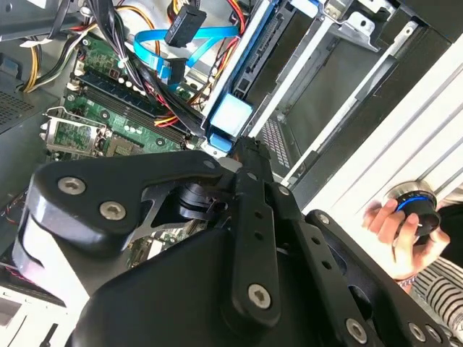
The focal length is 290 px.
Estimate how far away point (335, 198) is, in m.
0.435
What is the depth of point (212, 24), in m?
0.314
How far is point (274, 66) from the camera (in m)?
0.193
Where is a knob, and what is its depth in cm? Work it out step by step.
Location: (416, 206)
Opposite edges: (403, 182), (430, 231)
Size in the image = sqrt((430 - 403)^2 + (231 - 182)^2) = 56 px
True size: about 7.7 cm
Distance = focal length * true size / size in the image = 290 * 7.7 / 56 = 39.9 cm
